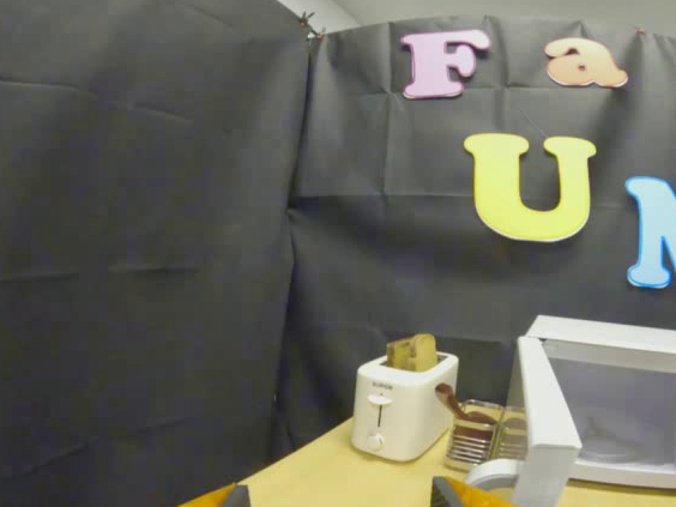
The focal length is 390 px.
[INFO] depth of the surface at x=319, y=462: 55.6 centimeters
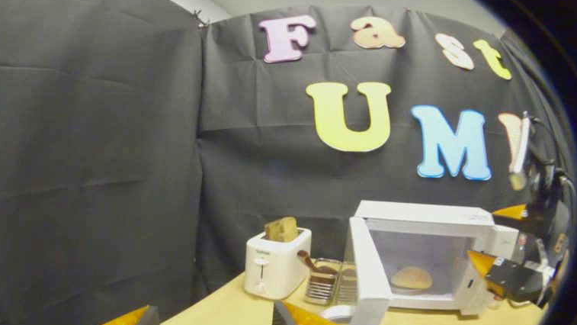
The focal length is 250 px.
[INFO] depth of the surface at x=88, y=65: 53.3 centimeters
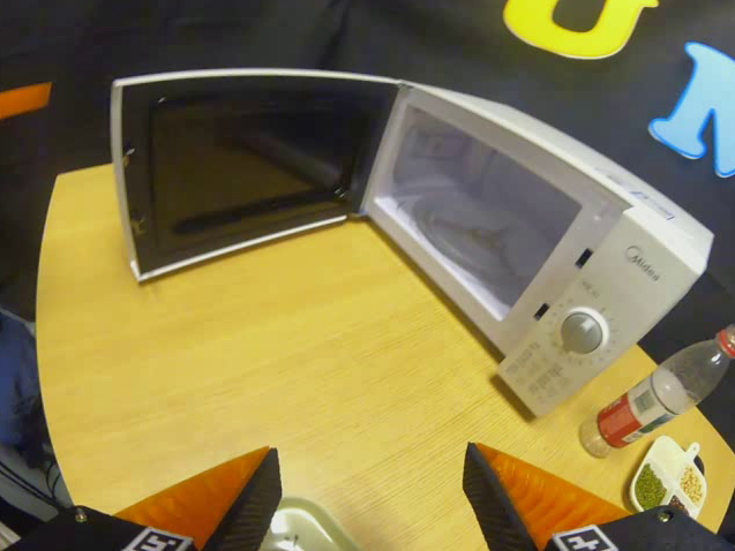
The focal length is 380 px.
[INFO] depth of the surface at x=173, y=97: 26.1 centimeters
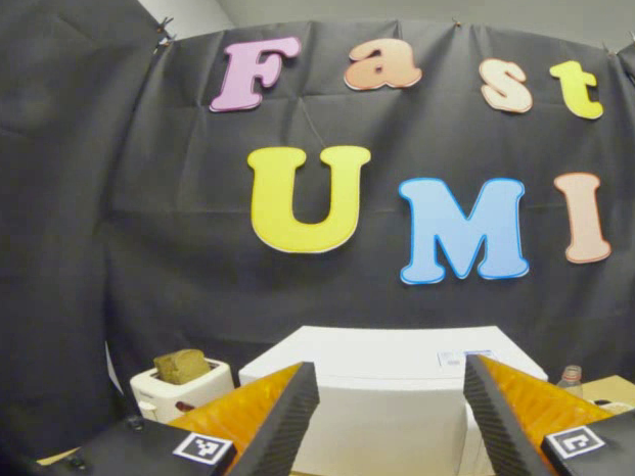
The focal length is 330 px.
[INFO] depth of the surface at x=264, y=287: 90.5 centimeters
